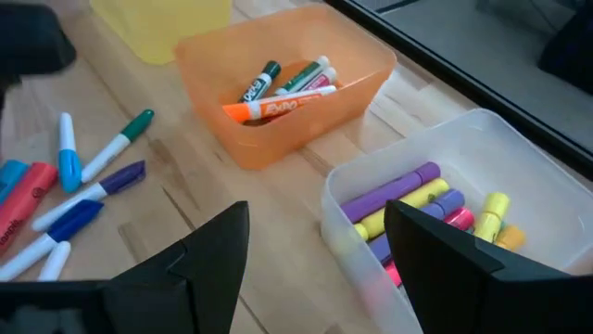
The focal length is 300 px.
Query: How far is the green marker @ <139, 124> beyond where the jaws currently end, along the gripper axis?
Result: 178 millimeters
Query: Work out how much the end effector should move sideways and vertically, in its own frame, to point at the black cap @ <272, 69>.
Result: 35 millimeters left / 38 millimeters up
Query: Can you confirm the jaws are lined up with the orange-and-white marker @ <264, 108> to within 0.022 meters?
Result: nope
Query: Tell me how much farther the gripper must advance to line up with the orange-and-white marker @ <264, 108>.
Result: 183 millimeters
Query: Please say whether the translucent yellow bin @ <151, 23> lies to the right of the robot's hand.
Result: nope
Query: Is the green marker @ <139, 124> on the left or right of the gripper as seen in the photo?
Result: left
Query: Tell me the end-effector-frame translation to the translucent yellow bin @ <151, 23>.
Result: 155 millimeters left / 84 millimeters up / 237 millimeters forward
